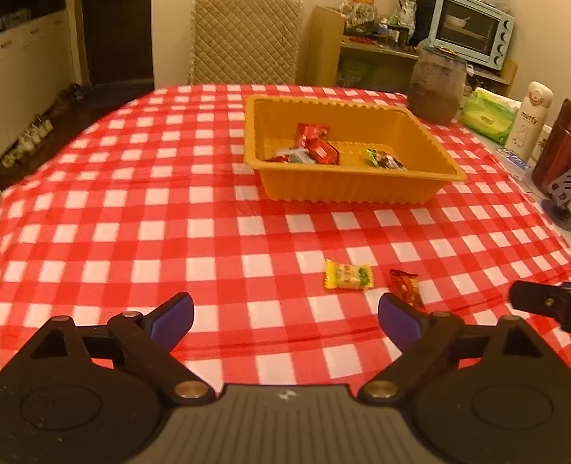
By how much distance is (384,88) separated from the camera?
145.0cm

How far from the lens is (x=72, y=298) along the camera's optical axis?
0.255m

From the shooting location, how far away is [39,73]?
5.760ft

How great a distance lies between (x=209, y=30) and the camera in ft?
3.329

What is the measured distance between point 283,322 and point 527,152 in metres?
0.638

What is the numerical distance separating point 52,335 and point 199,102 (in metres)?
0.601

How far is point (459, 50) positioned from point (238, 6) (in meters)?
0.941

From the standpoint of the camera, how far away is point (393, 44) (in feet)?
3.540

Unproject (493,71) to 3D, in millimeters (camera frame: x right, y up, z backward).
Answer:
(996, 753, -1167)

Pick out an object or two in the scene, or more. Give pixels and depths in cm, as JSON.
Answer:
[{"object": "red-gold candy", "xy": [405, 286], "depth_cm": 29.0}, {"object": "yellow-green candy", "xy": [347, 275], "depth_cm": 29.9}, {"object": "orange plastic tray", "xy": [351, 188], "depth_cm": 36.9}]

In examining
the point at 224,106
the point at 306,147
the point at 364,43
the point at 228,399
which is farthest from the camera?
the point at 364,43

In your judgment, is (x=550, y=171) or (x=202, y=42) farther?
(x=202, y=42)

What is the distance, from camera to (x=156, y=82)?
1.346 metres

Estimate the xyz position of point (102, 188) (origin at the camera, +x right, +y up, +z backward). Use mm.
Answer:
(-236, 54, -366)

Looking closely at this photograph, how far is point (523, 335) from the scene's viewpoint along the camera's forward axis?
0.240 ft

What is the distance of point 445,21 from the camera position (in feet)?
3.318

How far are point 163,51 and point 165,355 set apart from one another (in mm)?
1536

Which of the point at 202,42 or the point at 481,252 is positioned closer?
the point at 481,252
